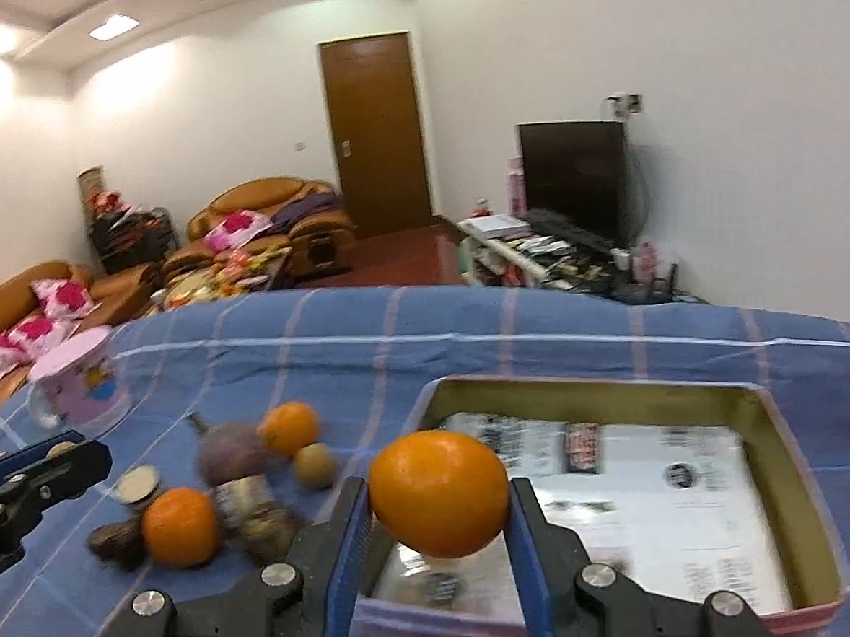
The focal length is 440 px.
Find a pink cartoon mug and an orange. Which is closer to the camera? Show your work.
Pink cartoon mug: at (77, 392), depth ≈ 31.6 cm
Orange: at (438, 490), depth ≈ 10.4 cm
Comparison: 10.4 < 31.6
Closer: orange
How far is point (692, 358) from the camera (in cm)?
25.5
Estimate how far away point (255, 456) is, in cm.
25.1
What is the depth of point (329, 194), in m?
3.427
